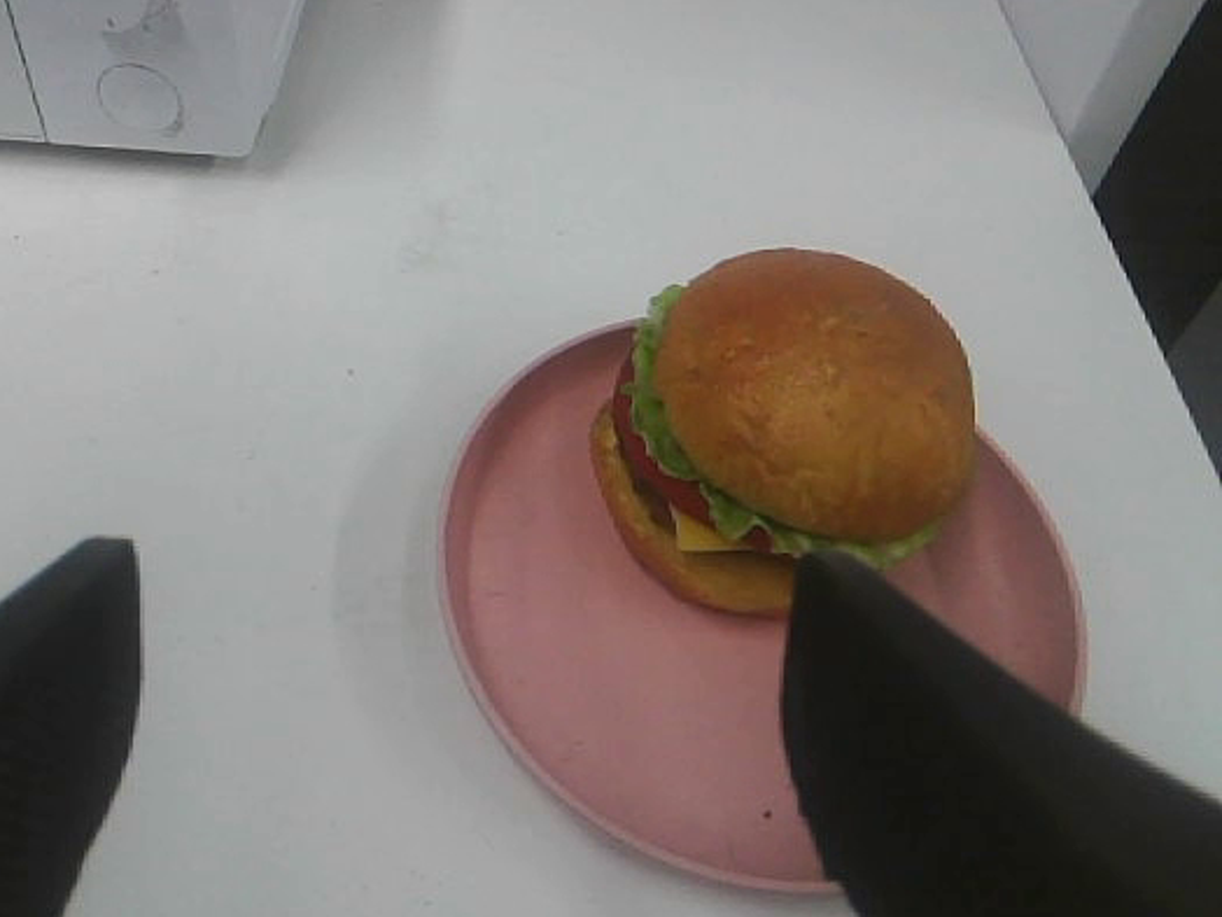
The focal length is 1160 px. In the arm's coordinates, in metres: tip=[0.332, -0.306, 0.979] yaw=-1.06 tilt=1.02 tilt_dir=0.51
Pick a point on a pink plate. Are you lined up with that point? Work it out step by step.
Pink plate: at (546, 673)
Going straight down, the gripper lands: below the picture
Gap right in the picture ≈ 0.031 m
Gap up in the picture ≈ 0.089 m
Picture right, in the arm's axes = (cos(yaw), sin(yaw)) = (cos(-1.06), sin(-1.06)) = (0.489, -0.872)
Picture up, in the arm's axes = (-sin(yaw), cos(yaw)) = (0.872, 0.489)
Move = gap right · picture right + gap up · picture up = 0.031 · (0.489, -0.872) + 0.089 · (0.872, 0.489) = (0.093, 0.016) m
Goal = tip + move = (0.332, -0.306) + (0.093, 0.016) = (0.425, -0.290) m
Length of the move = √(0.093² + 0.016²) = 0.094 m
Lined up (within 0.02 m)? 0.094 ≥ 0.02, so no
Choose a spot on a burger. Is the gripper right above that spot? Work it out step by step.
Burger: at (791, 432)
Going straight down, the gripper lands: below the picture
Gap right in the picture ≈ 0.098 m
Gap up in the picture ≈ 0.131 m
Picture right, in the arm's axes = (cos(yaw), sin(yaw)) = (cos(-1.06), sin(-1.06)) = (0.489, -0.872)
Picture up, in the arm's axes = (-sin(yaw), cos(yaw)) = (0.872, 0.489)
Move = gap right · picture right + gap up · picture up = 0.098 · (0.489, -0.872) + 0.131 · (0.872, 0.489) = (0.162, -0.021) m
Goal = tip + move = (0.332, -0.306) + (0.162, -0.021) = (0.494, -0.327) m
Length of the move = √(0.162² + (-0.021)²) = 0.163 m
Lined up (within 0.02 m)? 0.163 ≥ 0.02, so no
